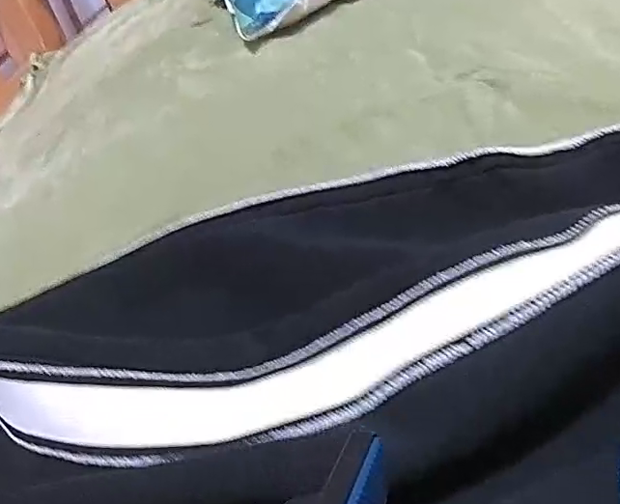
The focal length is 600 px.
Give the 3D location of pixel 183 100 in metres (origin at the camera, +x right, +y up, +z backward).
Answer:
(-0.143, 0.160, -0.627)

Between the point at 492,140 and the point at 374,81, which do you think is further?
the point at 374,81

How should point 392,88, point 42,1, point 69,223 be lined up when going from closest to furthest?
1. point 392,88
2. point 69,223
3. point 42,1

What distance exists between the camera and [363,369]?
9.18 inches

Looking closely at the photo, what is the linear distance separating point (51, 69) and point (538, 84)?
1.060 m

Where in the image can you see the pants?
(493, 375)

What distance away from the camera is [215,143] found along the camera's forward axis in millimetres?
503

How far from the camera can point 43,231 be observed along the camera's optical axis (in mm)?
547

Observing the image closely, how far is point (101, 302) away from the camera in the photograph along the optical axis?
36.0 centimetres

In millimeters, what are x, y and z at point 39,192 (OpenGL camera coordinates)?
(-320, 71, -641)

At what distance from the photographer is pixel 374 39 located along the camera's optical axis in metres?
0.546

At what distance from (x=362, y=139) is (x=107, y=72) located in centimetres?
64.9

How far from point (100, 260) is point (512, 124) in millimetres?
314

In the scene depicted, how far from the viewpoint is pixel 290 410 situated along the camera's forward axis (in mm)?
241

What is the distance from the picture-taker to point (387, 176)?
302mm

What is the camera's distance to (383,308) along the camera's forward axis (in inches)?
9.92

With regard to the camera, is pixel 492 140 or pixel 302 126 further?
pixel 302 126

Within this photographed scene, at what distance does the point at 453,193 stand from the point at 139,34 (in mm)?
877
